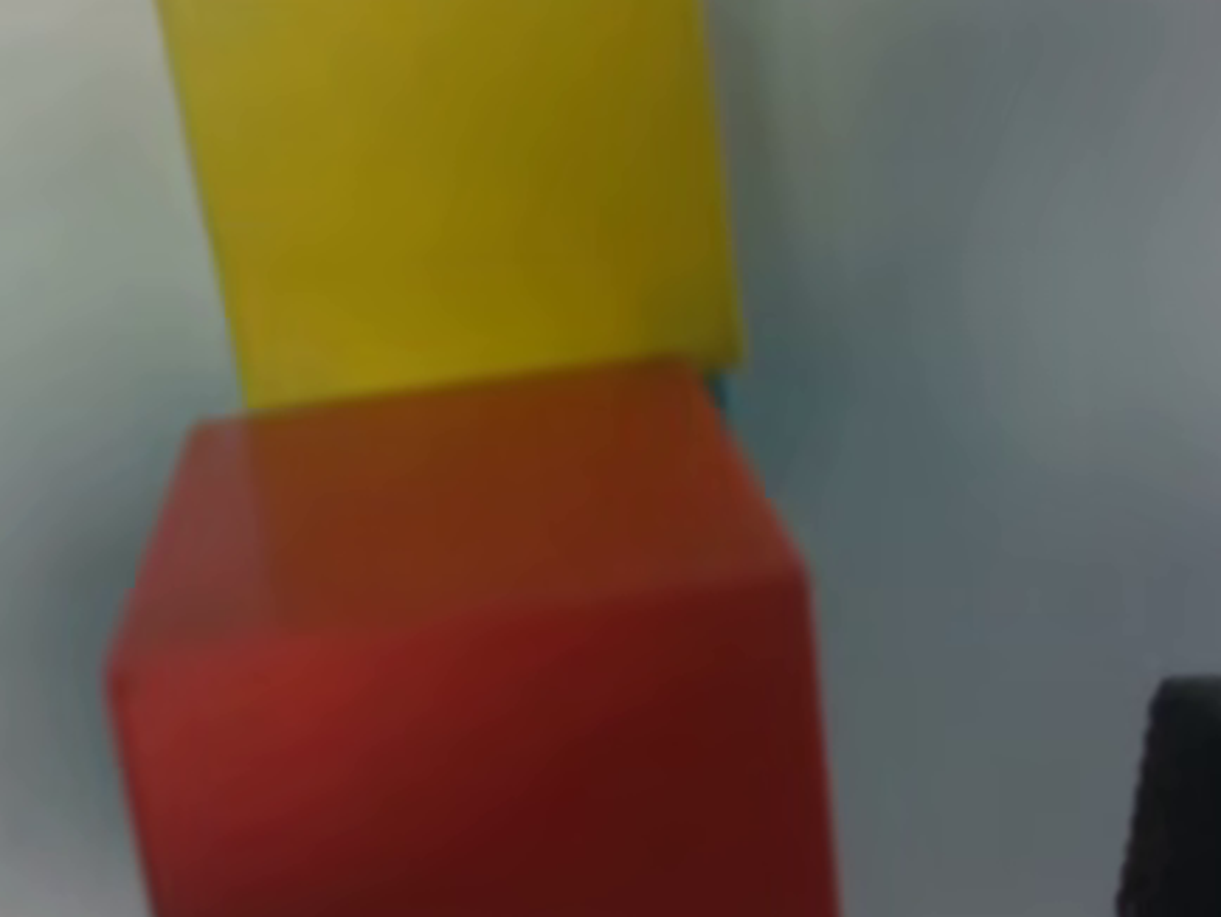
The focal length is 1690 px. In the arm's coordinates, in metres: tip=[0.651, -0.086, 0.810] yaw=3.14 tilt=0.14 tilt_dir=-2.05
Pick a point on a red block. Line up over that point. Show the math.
Red block: at (476, 701)
Going straight down, the gripper lands at: (465, 808)
Offset right in the picture ≈ -0.001 m
Offset up in the picture ≈ 0.016 m
Picture right, in the arm's axes = (cos(yaw), sin(yaw)) = (cos(3.14), sin(3.14)) = (-1.000, 0.002)
Picture up, in the arm's axes = (-sin(yaw), cos(yaw)) = (-0.002, -1.000)
Move = offset right · picture right + offset up · picture up = -0.001 · (-1.000, 0.002) + 0.016 · (-0.002, -1.000) = (0.001, -0.016) m
Goal = tip + move = (0.651, -0.086) + (0.001, -0.016) = (0.652, -0.102) m
Length of the move = √(0.001² + (-0.016)²) = 0.016 m
Already lined up (within 0.02 m)? 0.016 < 0.02, so yes
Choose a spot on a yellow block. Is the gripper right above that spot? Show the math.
Yellow block: at (448, 125)
Going straight down, the gripper lands at: (465, 808)
Offset right in the picture ≈ 0.001 m
Offset up in the picture ≈ 0.045 m
Picture right, in the arm's axes = (cos(yaw), sin(yaw)) = (cos(3.14), sin(3.14)) = (-1.000, 0.002)
Picture up, in the arm's axes = (-sin(yaw), cos(yaw)) = (-0.002, -1.000)
Move = offset right · picture right + offset up · picture up = 0.001 · (-1.000, 0.002) + 0.045 · (-0.002, -1.000) = (-0.001, -0.045) m
Goal = tip + move = (0.651, -0.086) + (-0.001, -0.045) = (0.650, -0.131) m
Length of the move = √((-0.001)² + (-0.045)²) = 0.045 m
Lined up (within 0.02 m)? 0.045 ≥ 0.02, so no
